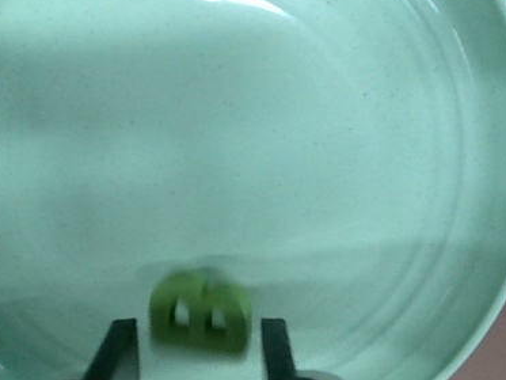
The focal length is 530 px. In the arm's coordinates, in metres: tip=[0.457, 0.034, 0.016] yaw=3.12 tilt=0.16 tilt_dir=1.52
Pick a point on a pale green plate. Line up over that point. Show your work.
Pale green plate: at (143, 52)
Going straight down, the gripper lands at: (197, 346)
Error right in the image ≈ -0.015 m
Error up in the image ≈ 0.089 m
Image right, in the arm's axes = (cos(yaw), sin(yaw)) = (cos(3.12), sin(3.12)) = (-1.000, 0.022)
Image up, in the arm's axes = (-sin(yaw), cos(yaw)) = (-0.022, -1.000)
Move = error right × image right + error up × image up = -0.015 × (-1.000, 0.022) + 0.089 × (-0.022, -1.000) = (0.013, -0.089) m
New position = tip + move = (0.457, 0.034) + (0.013, -0.089) = (0.470, -0.055) m
Length of the move = √(0.013² + (-0.089)²) = 0.090 m
Lined up before moving (within 0.02 m)? 0.090 ≥ 0.02, so no
